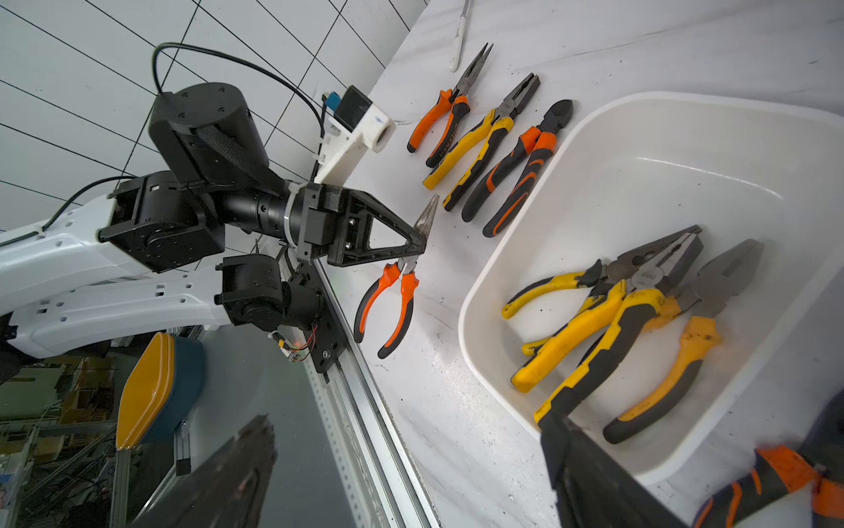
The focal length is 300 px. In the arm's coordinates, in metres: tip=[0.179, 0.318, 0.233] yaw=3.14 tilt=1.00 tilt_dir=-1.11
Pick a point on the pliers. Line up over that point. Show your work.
Pliers: at (452, 101)
Where the gripper would land: (535, 413)
Offset right in the picture ≈ -0.070 m
Offset up in the picture ≈ 0.377 m
Picture right, in the arm's axes = (cos(yaw), sin(yaw)) = (cos(3.14), sin(3.14)) = (-1.000, 0.002)
Picture up, in the arm's axes = (-sin(yaw), cos(yaw)) = (-0.002, -1.000)
Move = offset right × picture right + offset up × picture up = -0.070 × (-1.000, 0.002) + 0.377 × (-0.002, -1.000) = (0.069, -0.377) m
New position = tip + move = (0.179, 0.318) + (0.069, -0.377) = (0.248, -0.059) m
Distance to move = √(0.069² + (-0.377)²) = 0.383 m
Lined up before the move (within 0.02 m)? 0.383 ≥ 0.02, so no
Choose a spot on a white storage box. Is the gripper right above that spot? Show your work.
White storage box: at (669, 162)
Where the gripper would land: (535, 413)
Offset right in the picture ≈ 0.126 m
Offset up in the picture ≈ 0.185 m
Picture right, in the arm's axes = (cos(yaw), sin(yaw)) = (cos(3.14), sin(3.14)) = (-1.000, 0.002)
Picture up, in the arm's axes = (-sin(yaw), cos(yaw)) = (-0.002, -1.000)
Move = offset right × picture right + offset up × picture up = 0.126 × (-1.000, 0.002) + 0.185 × (-0.002, -1.000) = (-0.126, -0.185) m
New position = tip + move = (0.179, 0.318) + (-0.126, -0.185) = (0.053, 0.133) m
Distance to move = √((-0.126)² + (-0.185)²) = 0.224 m
Lined up (within 0.02 m)? 0.224 ≥ 0.02, so no
